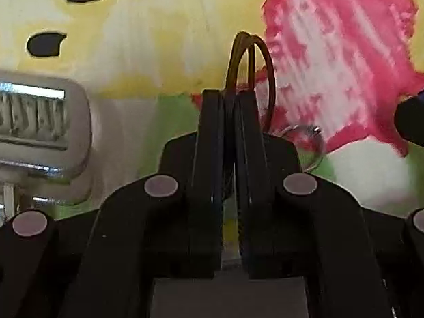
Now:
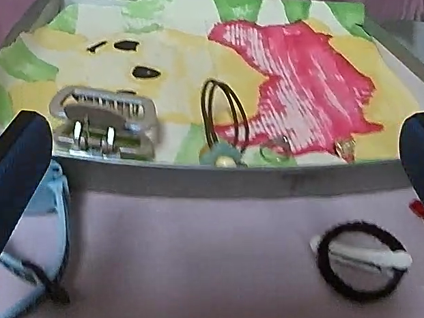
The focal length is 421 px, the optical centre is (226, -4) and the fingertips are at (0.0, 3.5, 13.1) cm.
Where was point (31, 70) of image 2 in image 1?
out of view
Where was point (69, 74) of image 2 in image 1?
out of view
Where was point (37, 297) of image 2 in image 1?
out of view
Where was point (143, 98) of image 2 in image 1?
[68, 77]
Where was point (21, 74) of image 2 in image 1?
out of view
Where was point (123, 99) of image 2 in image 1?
[33, 88]
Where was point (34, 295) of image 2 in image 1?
out of view
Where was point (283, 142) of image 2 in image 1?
[308, 126]
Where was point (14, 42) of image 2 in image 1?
out of view
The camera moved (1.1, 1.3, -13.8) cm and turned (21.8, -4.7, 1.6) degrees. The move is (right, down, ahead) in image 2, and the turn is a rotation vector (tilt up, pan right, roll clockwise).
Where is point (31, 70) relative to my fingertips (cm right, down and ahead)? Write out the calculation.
In image 1: out of view, so can't triangulate
Depth ≈ 28.6 cm
Right of the camera ≈ -14.4 cm
Down from the camera ≈ 5.5 cm
Offset = (right, down, depth) − fingertips = (-14.4, 5.5, 28.6) − (0.0, 3.5, 13.1) = (-14.4, 2.0, 15.5) cm
Between the fingers? no
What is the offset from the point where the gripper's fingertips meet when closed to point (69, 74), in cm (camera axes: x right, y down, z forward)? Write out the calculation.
In image 1: out of view, so can't triangulate
Depth ≈ 30.5 cm
Right of the camera ≈ -12.1 cm
Down from the camera ≈ 6.0 cm
Offset = (right, down, depth) − fingertips = (-12.1, 6.0, 30.5) − (0.0, 3.5, 13.1) = (-12.1, 2.5, 17.4) cm
Between the fingers? no
